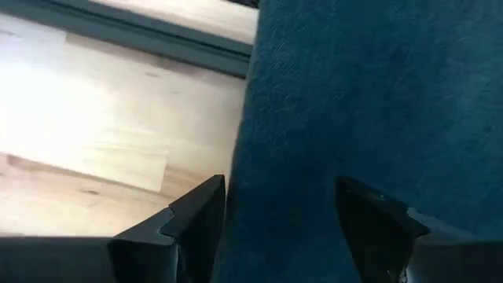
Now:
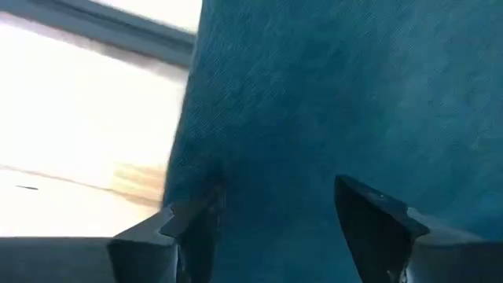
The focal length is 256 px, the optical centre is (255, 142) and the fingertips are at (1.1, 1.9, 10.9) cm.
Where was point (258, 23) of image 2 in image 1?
[316, 27]
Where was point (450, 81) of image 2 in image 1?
out of view
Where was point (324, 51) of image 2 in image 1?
[382, 52]
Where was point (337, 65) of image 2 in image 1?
[396, 66]
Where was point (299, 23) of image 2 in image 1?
[356, 25]
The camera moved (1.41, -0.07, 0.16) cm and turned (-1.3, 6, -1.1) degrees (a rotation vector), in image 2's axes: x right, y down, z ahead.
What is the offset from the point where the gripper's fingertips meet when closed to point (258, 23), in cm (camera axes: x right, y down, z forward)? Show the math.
Match in image 1: (316, 27)
Lens distortion: small
With the camera's turn undone = (316, 27) rotated by (1.3, -6, 1.1) degrees = (291, 23)
Parallax in x = 291 - 258 = 33 px
Pixels from centre = 291 - 255 = 36 px
Depth = (focal length · move right - pixels from centre · move ahead) / parallax = (256 · 1.41 - 36 · 0.16) / 33 = (360.96 - 5.76) / 33 = 355.2 / 33 = 10.8 cm
Right of the camera = (x - centre x) · depth / focal length = (258 - 255) · 10.8 / 256 = 0.1 cm
Down from the camera = (y - centre y) · depth / focal length = (23 - 142) · 10.8 / 256 = -5.0 cm
Offset = (right, down, depth) - fingertips = (0.1, -5.0, 10.8) - (1.1, 1.9, 10.9) = (-1.0, -6.9, -0.1) cm
Would the fingertips close on that exact spot? no
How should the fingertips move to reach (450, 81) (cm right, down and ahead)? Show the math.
Match in image 1: out of view, so can't triangulate
Depth by eye ≈ 12.7 cm
Right of the camera ≈ 9.9 cm
Down from the camera ≈ -3.1 cm
Offset = (right, down, depth) - fingertips = (9.9, -3.1, 12.7) - (1.1, 1.9, 10.9) = (8.8, -5.0, 1.8) cm
Would the fingertips close on that exact spot? no
